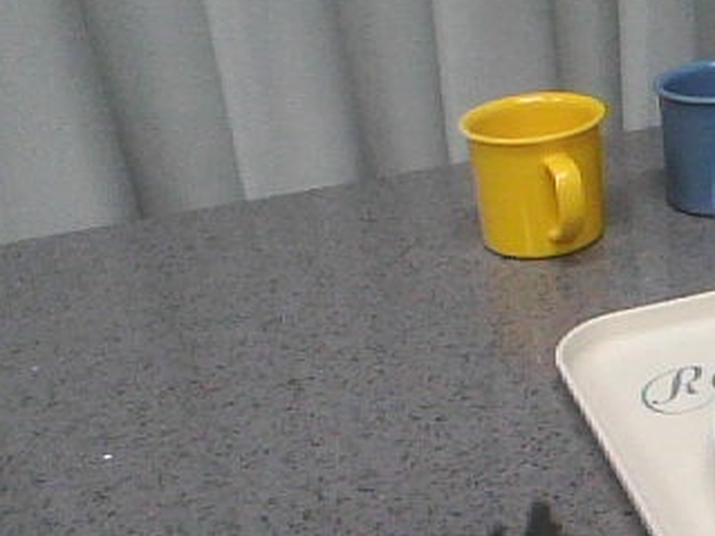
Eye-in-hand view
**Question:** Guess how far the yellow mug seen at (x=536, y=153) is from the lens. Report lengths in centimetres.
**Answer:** 55.6 cm

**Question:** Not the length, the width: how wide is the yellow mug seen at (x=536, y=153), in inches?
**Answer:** 2.7 in

